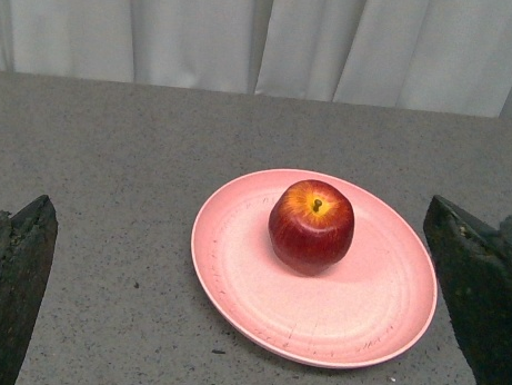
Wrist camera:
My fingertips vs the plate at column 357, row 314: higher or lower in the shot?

Higher.

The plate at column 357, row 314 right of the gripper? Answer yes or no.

Yes.

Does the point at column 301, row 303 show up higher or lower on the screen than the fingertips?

Lower.

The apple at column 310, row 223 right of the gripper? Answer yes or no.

Yes.

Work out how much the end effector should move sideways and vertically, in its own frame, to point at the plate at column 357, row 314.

135 millimeters to the right, 273 millimeters down.

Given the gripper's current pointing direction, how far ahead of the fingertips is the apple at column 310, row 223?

Around 219 millimeters.

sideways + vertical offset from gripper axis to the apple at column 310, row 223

93 millimeters to the right, 200 millimeters down.

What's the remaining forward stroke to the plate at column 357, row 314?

Around 179 millimeters.

